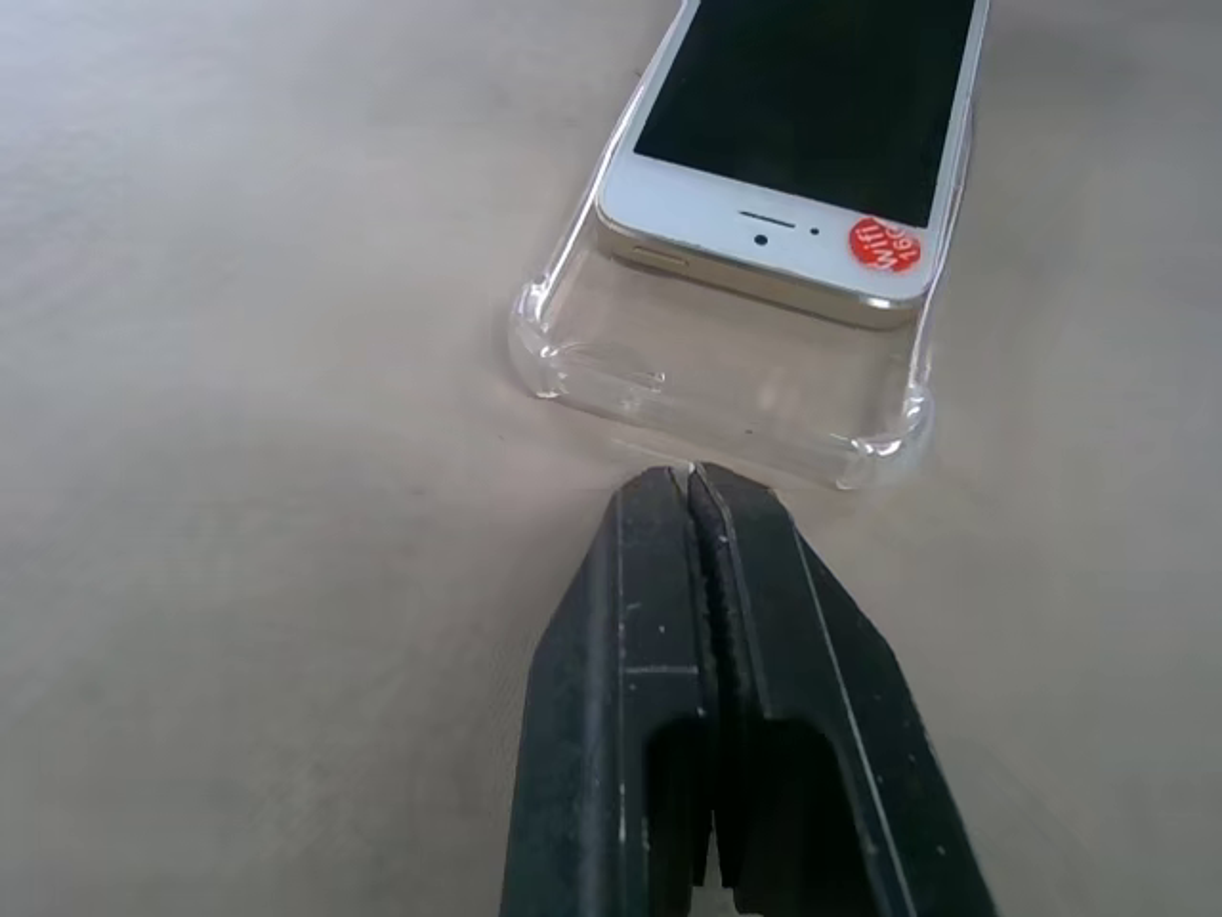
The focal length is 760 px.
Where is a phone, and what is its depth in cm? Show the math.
Position in the image: (783, 170)
Edges: (637, 107), (959, 169)
Span in pixels = sqrt((959 - 637)**2 + (169 - 107)**2) = 328 px
Actual span ~ 5.5 cm
Depth = focal length * actual span / span in pixels = 760 * 5.5 / 328 = 12.7 cm
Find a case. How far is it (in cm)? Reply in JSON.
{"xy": [808, 396], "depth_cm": 11.5}
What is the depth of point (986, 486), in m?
0.107
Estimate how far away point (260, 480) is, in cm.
10.6
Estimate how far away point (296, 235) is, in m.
0.129
